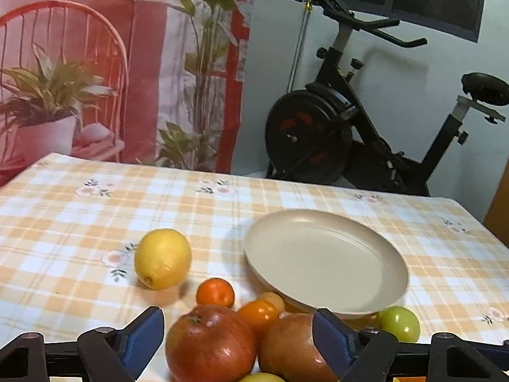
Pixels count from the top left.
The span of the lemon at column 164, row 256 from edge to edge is 54 millimeters.
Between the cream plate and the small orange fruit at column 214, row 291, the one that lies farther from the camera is the cream plate.
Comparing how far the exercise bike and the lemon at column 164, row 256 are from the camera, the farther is the exercise bike.
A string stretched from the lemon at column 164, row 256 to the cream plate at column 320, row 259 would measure 192 millimeters.
